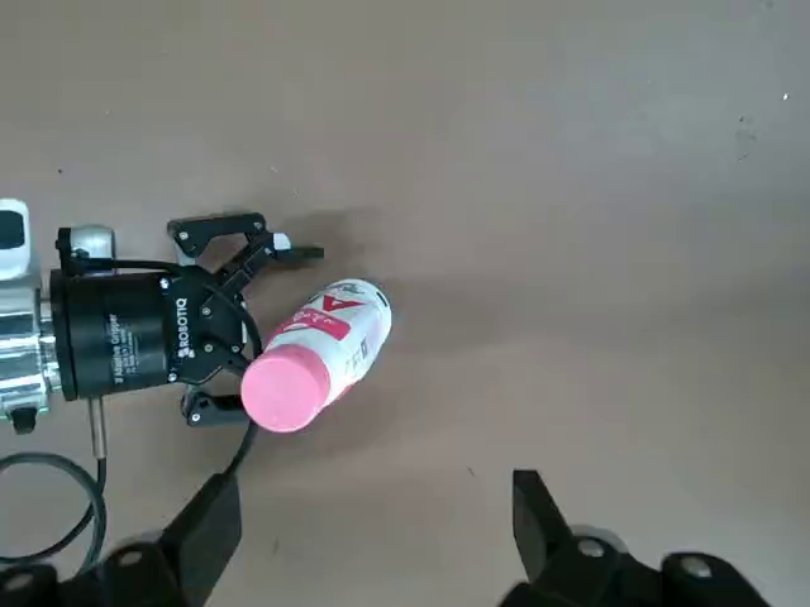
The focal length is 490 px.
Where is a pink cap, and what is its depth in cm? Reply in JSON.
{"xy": [285, 385], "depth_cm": 22.0}
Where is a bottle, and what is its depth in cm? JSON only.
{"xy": [324, 348], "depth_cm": 24.4}
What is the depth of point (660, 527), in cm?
43.8
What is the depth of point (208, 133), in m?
0.405
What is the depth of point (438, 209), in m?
0.402
